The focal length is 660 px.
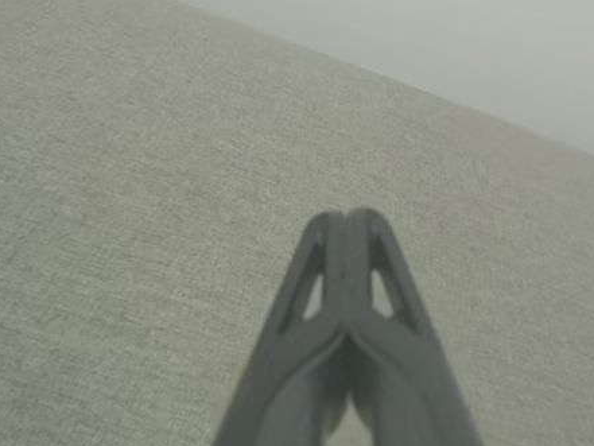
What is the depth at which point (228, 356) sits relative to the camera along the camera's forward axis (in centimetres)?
24.6

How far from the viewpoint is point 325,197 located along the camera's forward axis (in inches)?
13.07

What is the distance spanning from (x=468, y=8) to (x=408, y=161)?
31.8 centimetres

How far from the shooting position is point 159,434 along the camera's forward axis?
0.220 metres

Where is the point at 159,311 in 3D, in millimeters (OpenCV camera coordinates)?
(-49, 32, 253)

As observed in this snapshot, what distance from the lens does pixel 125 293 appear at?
0.256 m

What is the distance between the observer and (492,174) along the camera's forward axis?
0.404 metres

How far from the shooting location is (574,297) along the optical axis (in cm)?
32.5

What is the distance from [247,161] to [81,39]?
138 mm

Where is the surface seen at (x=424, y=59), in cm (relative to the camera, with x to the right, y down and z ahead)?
(13.4, -17.1, 67.1)

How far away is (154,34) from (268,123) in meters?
0.116

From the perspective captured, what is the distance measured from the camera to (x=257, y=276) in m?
0.278

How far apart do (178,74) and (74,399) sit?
22.2 cm

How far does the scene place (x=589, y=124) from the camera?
0.674 meters

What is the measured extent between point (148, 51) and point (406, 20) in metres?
0.329

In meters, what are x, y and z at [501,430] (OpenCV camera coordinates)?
(0.079, 0.080, 0.252)

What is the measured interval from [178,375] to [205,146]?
138mm

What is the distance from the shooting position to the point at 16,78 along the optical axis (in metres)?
0.341
